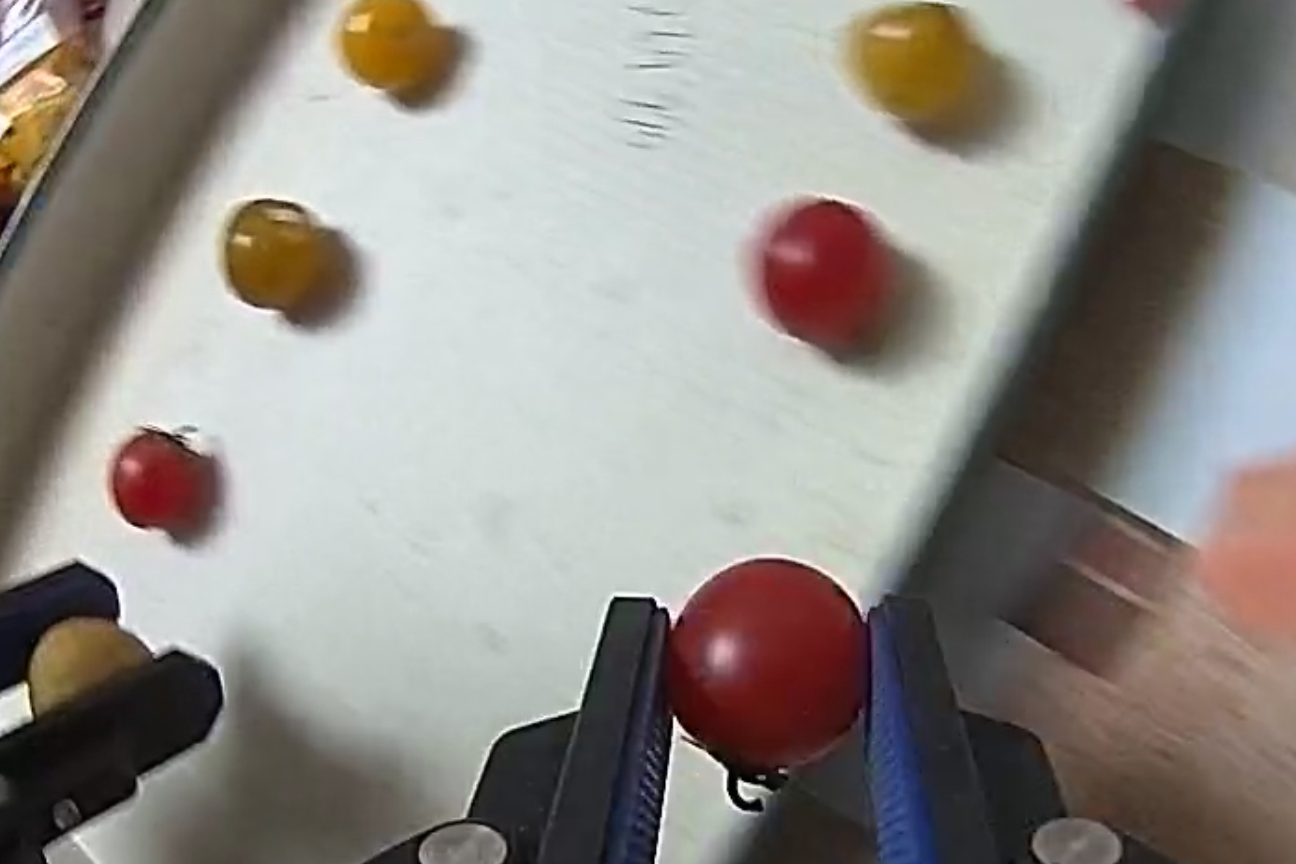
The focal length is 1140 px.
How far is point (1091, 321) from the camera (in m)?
0.19
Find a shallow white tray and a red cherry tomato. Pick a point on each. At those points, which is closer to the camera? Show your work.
Shallow white tray: pixel (546, 408), depth: about 20.5 cm
Red cherry tomato: pixel (772, 642), depth: about 11.2 cm
Comparison: 11.2 < 20.5
Closer: red cherry tomato
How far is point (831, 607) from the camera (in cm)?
11.5
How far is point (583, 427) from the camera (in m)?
0.20
